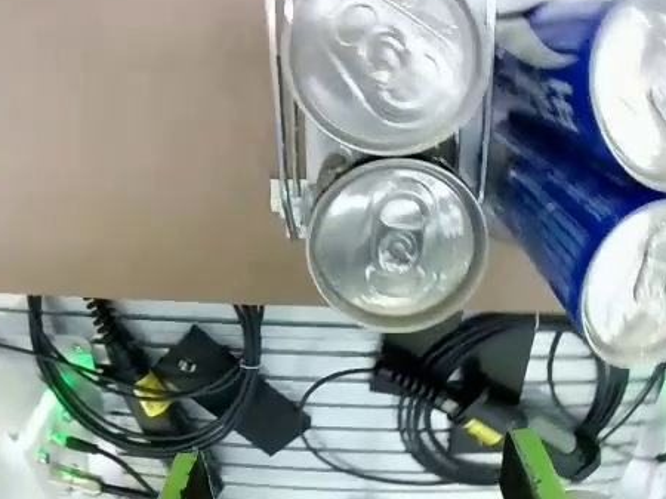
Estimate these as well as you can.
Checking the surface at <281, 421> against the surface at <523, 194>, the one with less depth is the surface at <523, 194>.
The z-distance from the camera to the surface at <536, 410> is 20 in.
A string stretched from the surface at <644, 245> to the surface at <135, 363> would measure 18 in.
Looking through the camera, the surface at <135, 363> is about 19 in away.
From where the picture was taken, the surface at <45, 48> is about 10 in away.
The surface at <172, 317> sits 19 in from the camera.
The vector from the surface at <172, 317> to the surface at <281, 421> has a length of 6 in.
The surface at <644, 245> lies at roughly 5 in from the camera.
